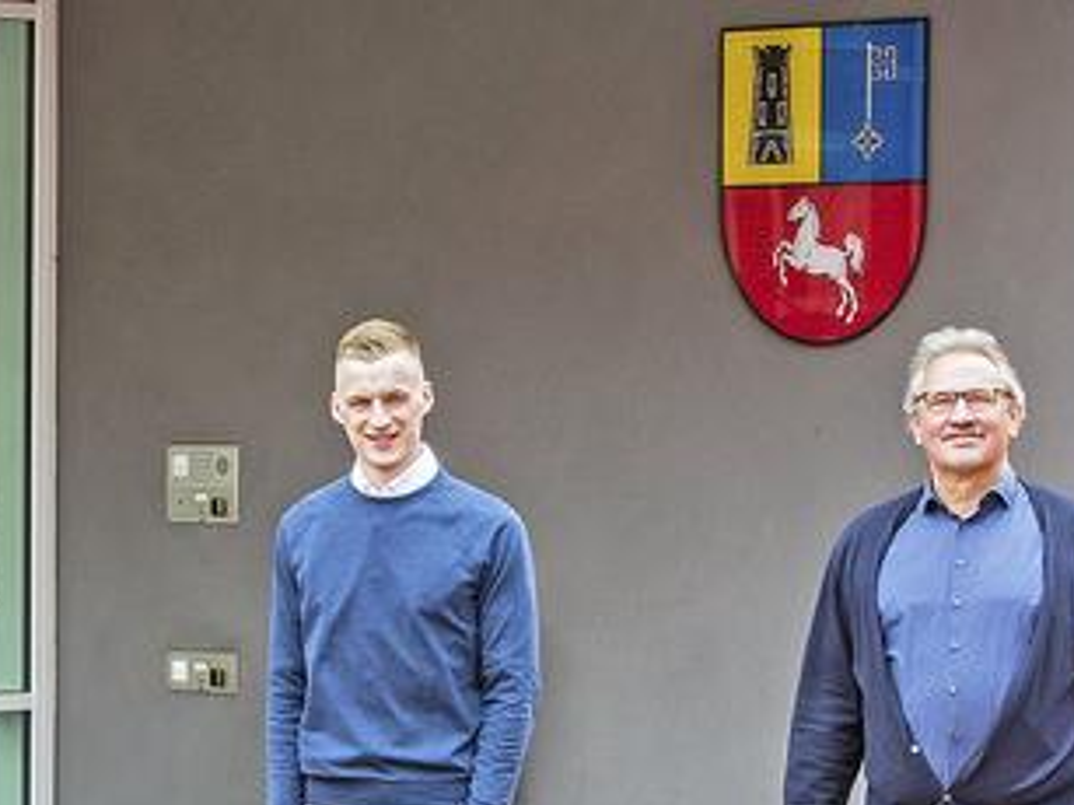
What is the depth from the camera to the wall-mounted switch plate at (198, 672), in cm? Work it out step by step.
Opposite edges: (166, 672), (239, 672)
Actual size across the line of sight ≈ 24.1 cm
Size in pixels = 239 − 166 = 73 px
Focal length ≈ 4370 px
Depth = focal length × actual size ÷ size in pixels = 4370 × 24.1 ÷ 73 = 1442.7 cm
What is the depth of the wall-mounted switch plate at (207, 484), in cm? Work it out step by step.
Opposite edges: (202, 443), (202, 524)
Actual size across the line of sight ≈ 26.8 cm
Size in pixels = 524 − 443 = 81 px
Depth = focal length × actual size ÷ size in pixels = 4370 × 26.8 ÷ 81 = 1445.9 cm
